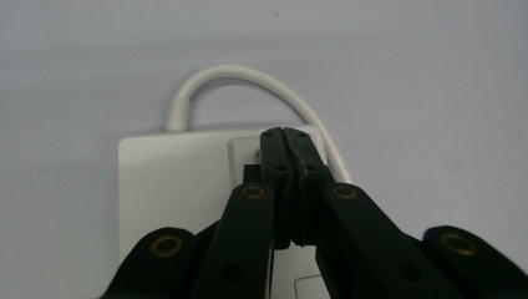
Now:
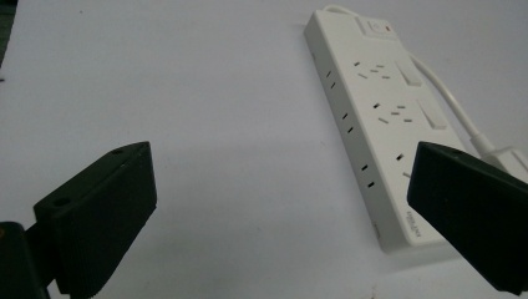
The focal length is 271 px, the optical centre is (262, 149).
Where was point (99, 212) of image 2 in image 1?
on the gripper
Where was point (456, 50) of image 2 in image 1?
[484, 128]
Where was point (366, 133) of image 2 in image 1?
out of view
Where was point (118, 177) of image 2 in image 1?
on the gripper
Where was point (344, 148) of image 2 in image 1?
out of view
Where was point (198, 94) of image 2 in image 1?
out of view
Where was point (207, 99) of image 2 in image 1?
out of view
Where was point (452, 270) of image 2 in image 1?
out of view
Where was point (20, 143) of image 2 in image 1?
out of view
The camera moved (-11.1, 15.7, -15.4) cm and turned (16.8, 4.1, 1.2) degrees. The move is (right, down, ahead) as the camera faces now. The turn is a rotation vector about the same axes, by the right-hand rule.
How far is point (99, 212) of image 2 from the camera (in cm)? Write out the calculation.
Same point in image 1: it moves with the camera, so can't triangulate
Depth by eye: about 6.5 cm
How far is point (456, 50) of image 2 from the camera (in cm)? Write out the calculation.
Same point in image 1: (484, 128)
Lens distortion: small
With the camera's turn undone = (484, 128) rotated by (-16.8, -4.1, -1.2) degrees = (457, 203)
Shift in y = 203 - 50 = 153 px
Pixels from centre = 203 - 149 = 54 px
Depth = (focal length * move down - pixels from centre * move ahead) / shift = (271 * 15.7 - 54 * (-15.4)) / 153 = (4254.7 - (-831.6)) / 153 = 5086.3 / 153 = 33.2 cm
